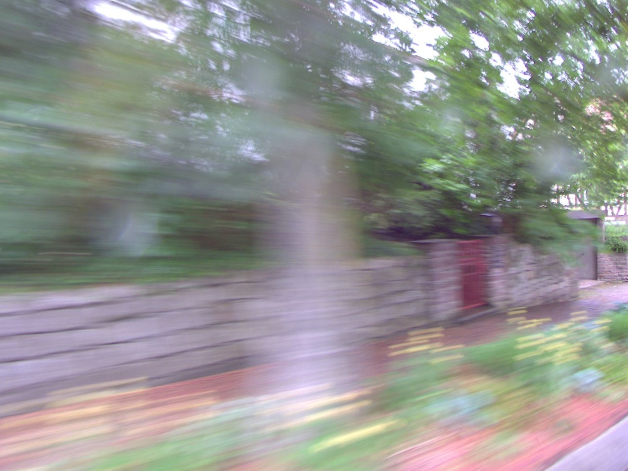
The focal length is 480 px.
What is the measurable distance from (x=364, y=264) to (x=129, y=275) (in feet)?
11.3

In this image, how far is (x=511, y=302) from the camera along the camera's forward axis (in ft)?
32.5

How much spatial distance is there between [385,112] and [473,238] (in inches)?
343

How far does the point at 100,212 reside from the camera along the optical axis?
6.50m

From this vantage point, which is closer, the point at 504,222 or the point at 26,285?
the point at 26,285

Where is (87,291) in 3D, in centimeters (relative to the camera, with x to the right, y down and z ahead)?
(-212, 51, 474)

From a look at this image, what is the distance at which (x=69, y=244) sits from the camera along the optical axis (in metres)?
5.26

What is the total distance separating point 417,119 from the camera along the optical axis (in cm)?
261

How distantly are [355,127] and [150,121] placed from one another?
3.31 feet

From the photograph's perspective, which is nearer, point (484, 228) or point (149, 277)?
point (149, 277)

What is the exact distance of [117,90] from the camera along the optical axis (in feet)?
6.53

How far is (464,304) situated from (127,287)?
6367mm

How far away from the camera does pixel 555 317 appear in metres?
9.09

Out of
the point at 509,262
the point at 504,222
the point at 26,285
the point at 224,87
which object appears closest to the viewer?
the point at 224,87

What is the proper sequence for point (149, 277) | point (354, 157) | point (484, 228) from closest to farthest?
1. point (149, 277)
2. point (354, 157)
3. point (484, 228)

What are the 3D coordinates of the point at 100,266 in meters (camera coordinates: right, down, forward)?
(-2.09, 0.30, 4.93)

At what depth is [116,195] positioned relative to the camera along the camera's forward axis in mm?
5099

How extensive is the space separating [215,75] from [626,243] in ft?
67.8

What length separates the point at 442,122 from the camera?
104 inches

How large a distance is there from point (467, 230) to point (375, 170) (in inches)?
169

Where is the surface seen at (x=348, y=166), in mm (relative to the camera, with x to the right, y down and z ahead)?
(491, -917, 6565)

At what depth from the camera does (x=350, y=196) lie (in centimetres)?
789

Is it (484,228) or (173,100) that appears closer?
(173,100)
